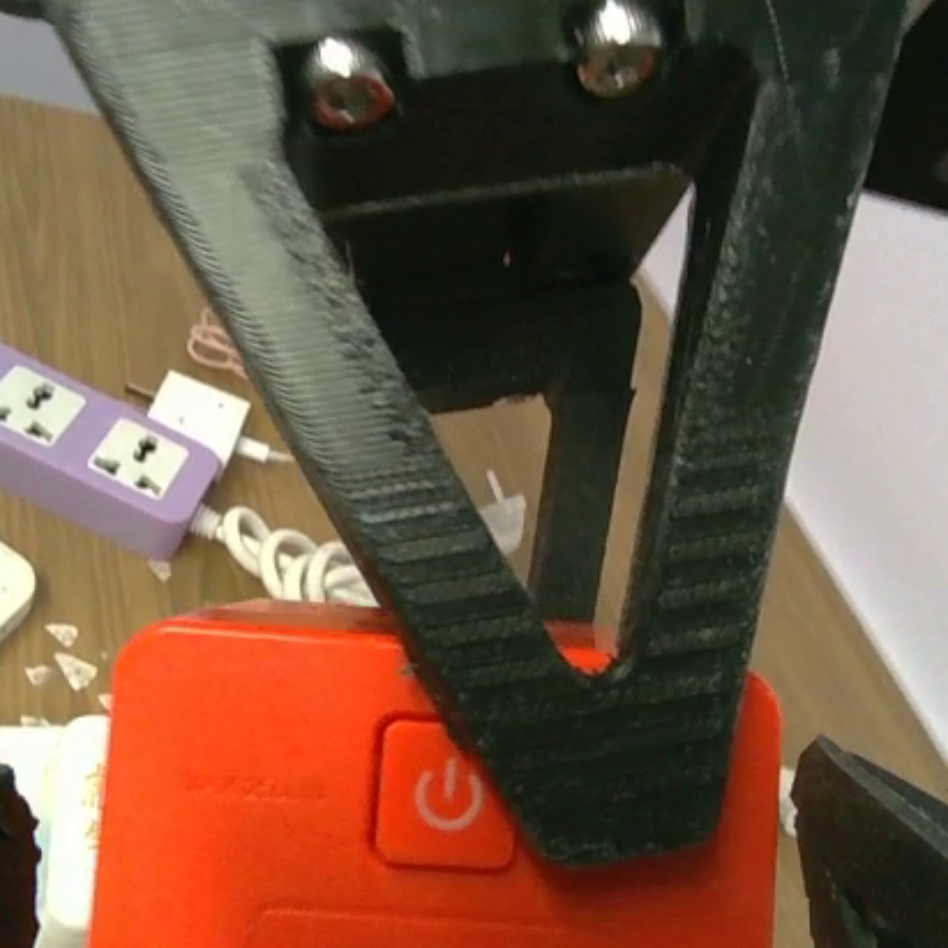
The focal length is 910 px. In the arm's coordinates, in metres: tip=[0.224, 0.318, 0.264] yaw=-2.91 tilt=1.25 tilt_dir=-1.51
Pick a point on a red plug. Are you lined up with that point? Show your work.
Red plug: pixel (321, 877)
Going straight down, the gripper lands at: (418, 809)
Error right in the image ≈ -0.014 m
Error up in the image ≈ -0.013 m
Image right, in the arm's axes = (cos(yaw), sin(yaw)) = (cos(-2.91), sin(-2.91)) = (-0.973, -0.230)
Image up, in the arm's axes = (-sin(yaw), cos(yaw)) = (0.230, -0.973)
Move = error right · image right + error up · image up = -0.014 · (-0.973, -0.230) + (-0.013) · (0.230, -0.973) = (0.011, 0.016) m
New position = tip + move = (0.224, 0.318) + (0.011, 0.016) = (0.235, 0.334) m
Length of the move = √(0.011² + 0.016²) = 0.019 m
Lined up (within 0.02 m)? 0.019 < 0.02, so yes
